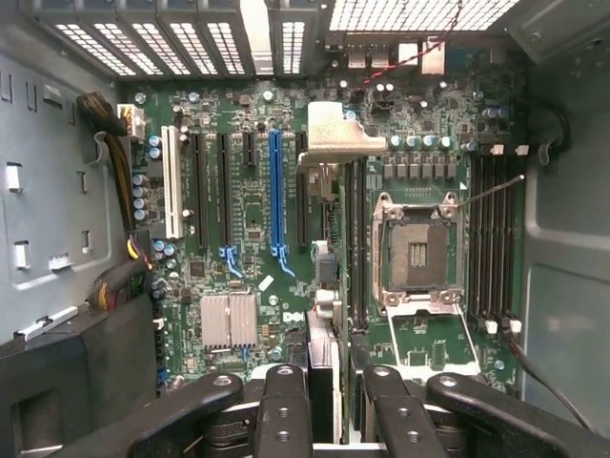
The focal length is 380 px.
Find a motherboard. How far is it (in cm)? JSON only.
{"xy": [253, 229], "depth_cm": 30.5}
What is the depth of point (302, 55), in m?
0.252
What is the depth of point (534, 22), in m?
0.230
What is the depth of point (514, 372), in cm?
32.6
